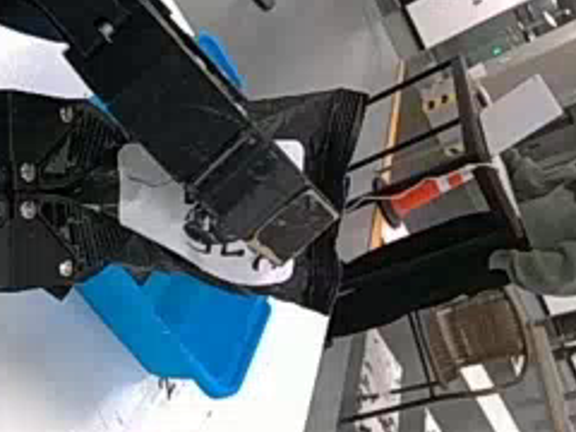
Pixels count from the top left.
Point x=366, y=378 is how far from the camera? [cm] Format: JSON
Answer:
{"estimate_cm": 255.1}
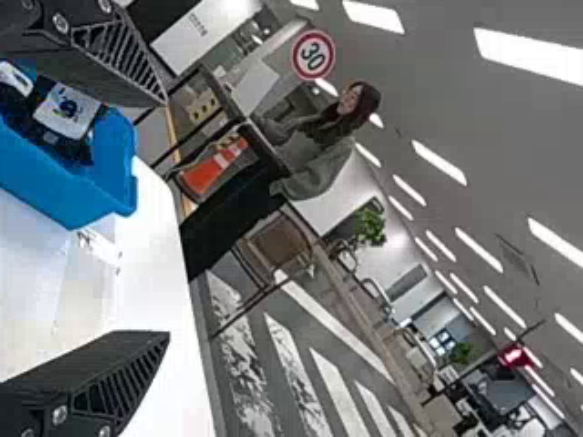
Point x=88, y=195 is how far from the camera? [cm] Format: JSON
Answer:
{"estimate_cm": 45.1}
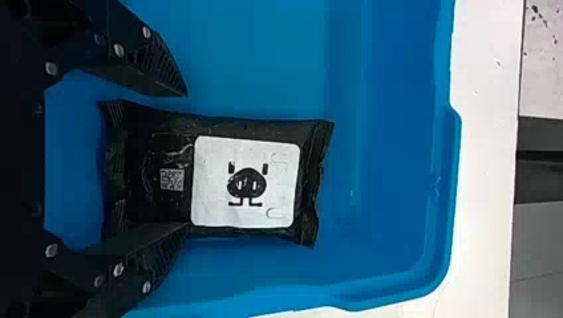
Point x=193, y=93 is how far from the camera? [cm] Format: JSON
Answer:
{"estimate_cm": 19.6}
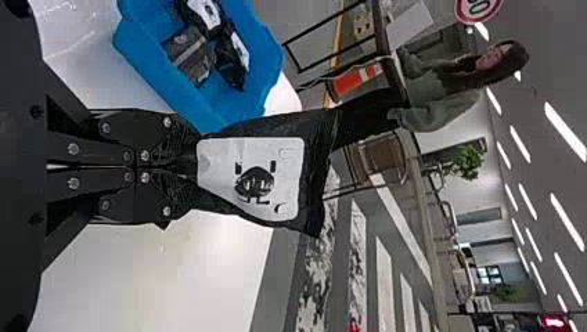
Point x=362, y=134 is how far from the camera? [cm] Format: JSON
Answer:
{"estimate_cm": 199.8}
